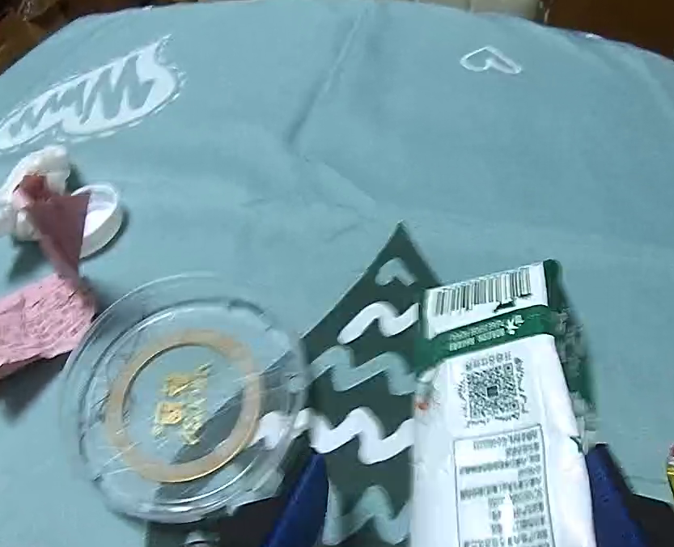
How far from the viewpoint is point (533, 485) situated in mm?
87

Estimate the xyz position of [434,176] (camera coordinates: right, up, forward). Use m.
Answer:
(0.045, 0.046, 0.231)

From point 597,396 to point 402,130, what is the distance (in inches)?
6.71

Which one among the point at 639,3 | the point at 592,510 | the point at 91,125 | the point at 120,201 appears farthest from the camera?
the point at 639,3

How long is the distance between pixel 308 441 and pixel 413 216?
0.108 metres

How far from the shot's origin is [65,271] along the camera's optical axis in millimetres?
165

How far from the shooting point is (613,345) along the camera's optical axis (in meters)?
0.163

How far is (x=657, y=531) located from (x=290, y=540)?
68 mm

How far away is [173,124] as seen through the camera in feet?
0.914

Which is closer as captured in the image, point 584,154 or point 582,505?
point 582,505

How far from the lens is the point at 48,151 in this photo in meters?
0.219

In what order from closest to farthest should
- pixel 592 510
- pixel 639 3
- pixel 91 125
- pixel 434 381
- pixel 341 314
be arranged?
pixel 592 510 < pixel 434 381 < pixel 341 314 < pixel 91 125 < pixel 639 3

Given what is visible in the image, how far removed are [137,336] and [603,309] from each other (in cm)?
18.0

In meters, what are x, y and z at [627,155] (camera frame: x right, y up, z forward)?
(0.162, 0.073, 0.247)

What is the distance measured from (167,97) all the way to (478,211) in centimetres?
21.9

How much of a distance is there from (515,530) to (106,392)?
0.473 feet

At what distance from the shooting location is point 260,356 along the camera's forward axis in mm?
170

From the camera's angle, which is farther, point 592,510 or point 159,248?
point 159,248

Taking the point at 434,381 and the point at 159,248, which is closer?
the point at 434,381

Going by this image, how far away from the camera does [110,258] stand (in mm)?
208

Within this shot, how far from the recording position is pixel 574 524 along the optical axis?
0.077 metres

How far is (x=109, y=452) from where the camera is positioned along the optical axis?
0.487 ft

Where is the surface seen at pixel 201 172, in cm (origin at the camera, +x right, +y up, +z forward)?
(-6.9, 5.1, 24.3)
